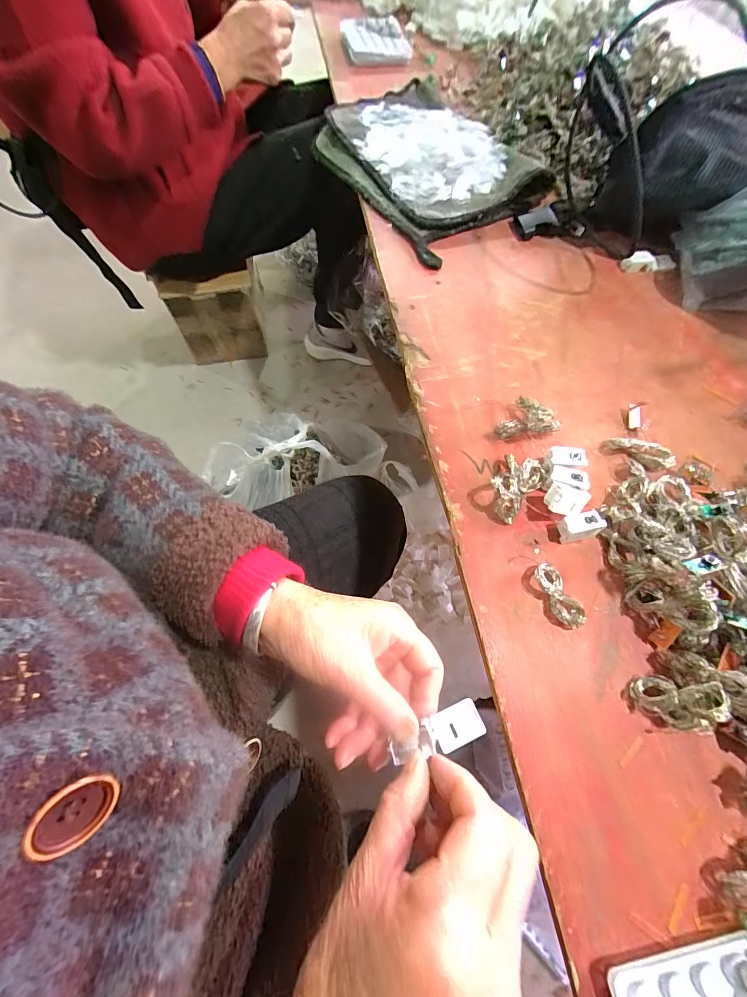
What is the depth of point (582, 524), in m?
0.263
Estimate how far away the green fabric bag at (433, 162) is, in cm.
47.6
